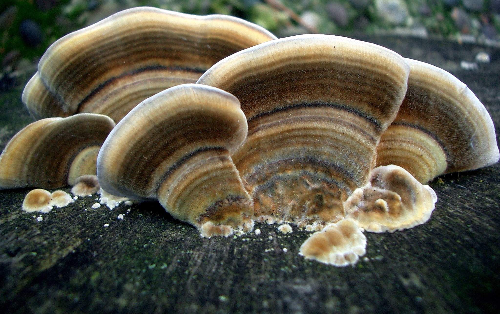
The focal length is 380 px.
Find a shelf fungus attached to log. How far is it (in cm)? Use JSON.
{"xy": [132, 60], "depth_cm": 10.0}
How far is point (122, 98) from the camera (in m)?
0.103
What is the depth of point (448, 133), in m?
0.094
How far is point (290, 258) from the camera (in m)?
0.078
